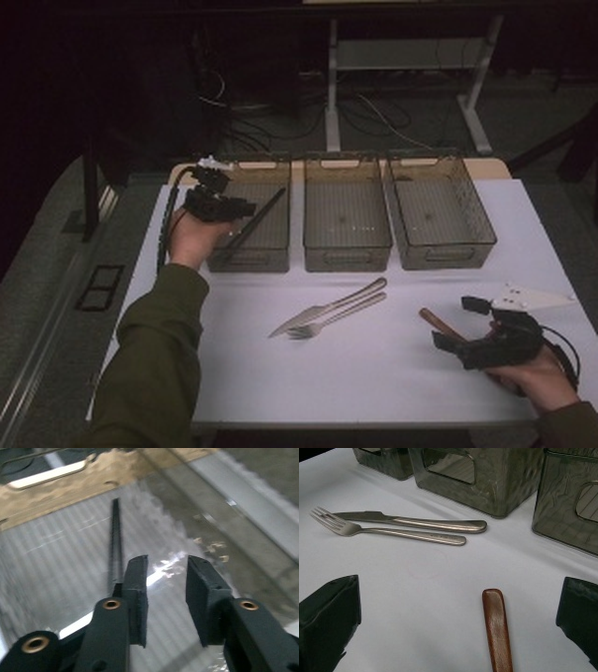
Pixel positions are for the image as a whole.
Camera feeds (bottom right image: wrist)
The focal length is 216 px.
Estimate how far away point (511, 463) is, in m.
0.192
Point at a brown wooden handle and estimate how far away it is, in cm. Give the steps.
Pixel: (496, 631)
Edges: (487, 639), (508, 636)
Size in the image = √((508 − 487)² + (639 − 636)²) = 21 px
True size ≈ 1.4 cm
Distance from the camera = focal length × true size / size in the image = 216 × 1.4 / 21 = 14.4 cm
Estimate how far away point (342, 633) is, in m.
0.071
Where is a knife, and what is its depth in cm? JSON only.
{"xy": [415, 522], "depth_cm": 24.6}
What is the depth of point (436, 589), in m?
0.184
